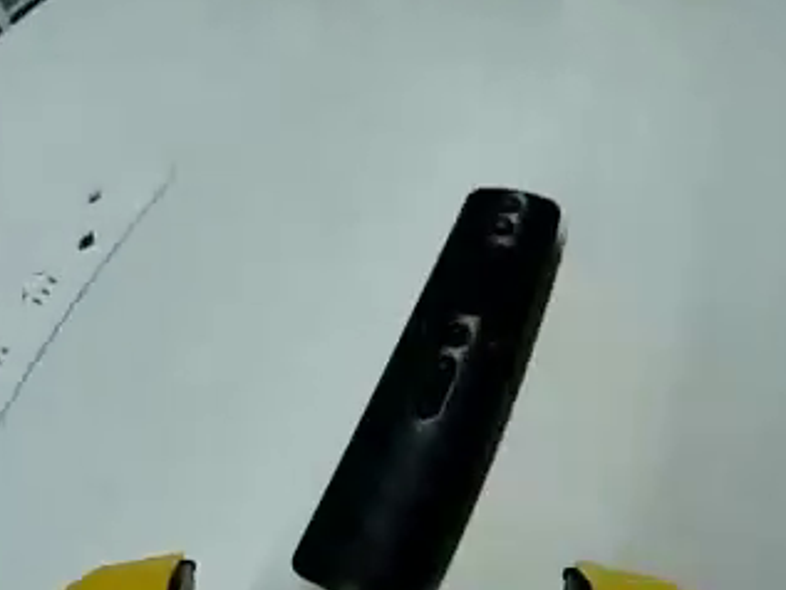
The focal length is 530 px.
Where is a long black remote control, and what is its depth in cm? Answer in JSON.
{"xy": [400, 497], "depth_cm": 14.0}
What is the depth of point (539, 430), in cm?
16.1
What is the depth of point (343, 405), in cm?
17.5
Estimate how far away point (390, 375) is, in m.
0.164
